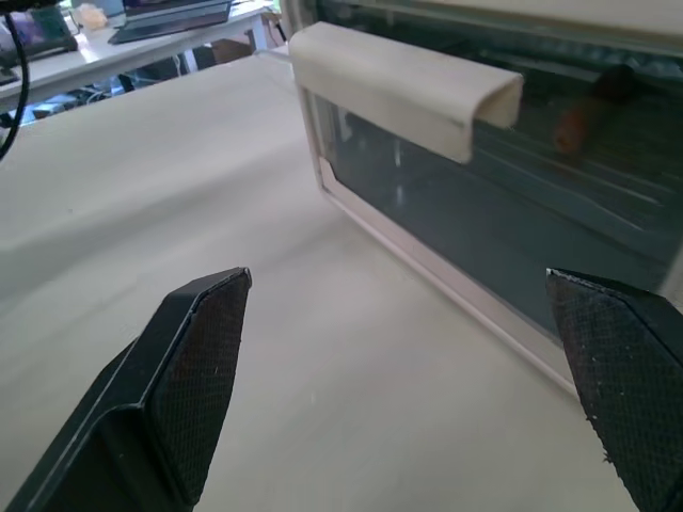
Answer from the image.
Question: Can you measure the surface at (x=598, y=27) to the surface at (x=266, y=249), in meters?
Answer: 0.272 meters.

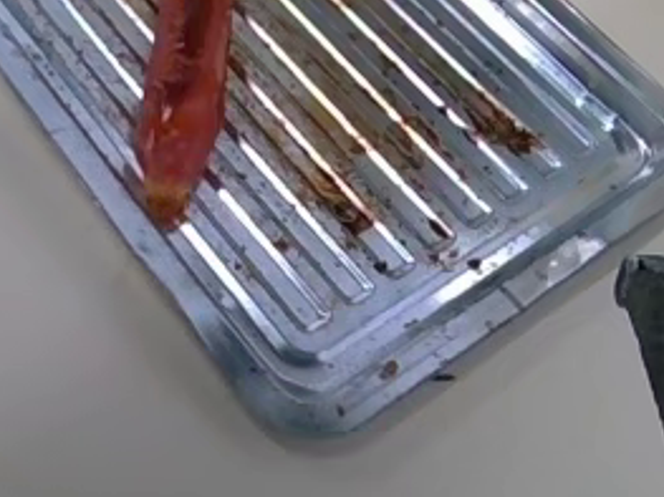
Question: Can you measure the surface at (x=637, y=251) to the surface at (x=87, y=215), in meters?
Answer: 0.127 meters.

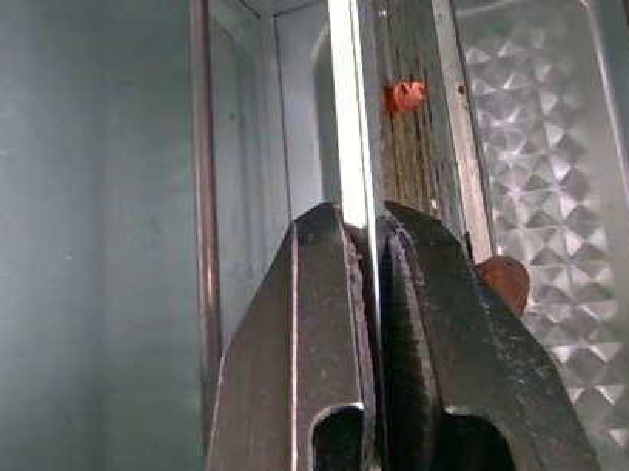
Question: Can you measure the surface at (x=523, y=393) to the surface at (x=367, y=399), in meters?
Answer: 0.015 meters.

